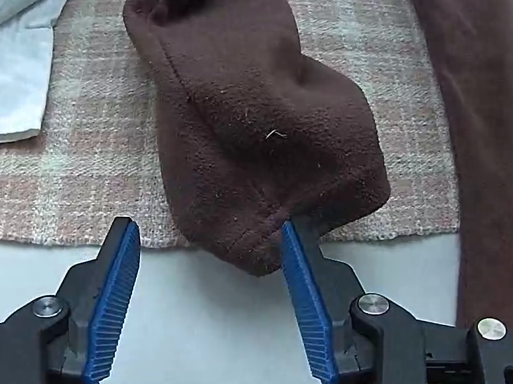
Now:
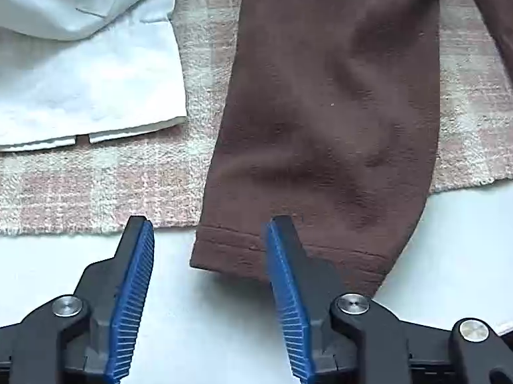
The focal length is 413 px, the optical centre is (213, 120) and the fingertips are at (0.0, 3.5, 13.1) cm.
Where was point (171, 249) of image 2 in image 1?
[12, 264]
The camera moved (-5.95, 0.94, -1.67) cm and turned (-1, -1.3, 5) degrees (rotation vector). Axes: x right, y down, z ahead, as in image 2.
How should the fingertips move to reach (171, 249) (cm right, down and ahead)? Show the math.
In image 1: (12, 264)
Lens distortion: too large to triangulate
Estimated depth ~ 17.4 cm
Right of the camera ~ -1.8 cm
Down from the camera ~ 5.6 cm
From the fingertips = (right, down, depth) - fingertips = (-1.8, 5.6, 17.4) - (0.0, 3.5, 13.1) = (-1.8, 2.1, 4.3) cm
Between the fingers? no
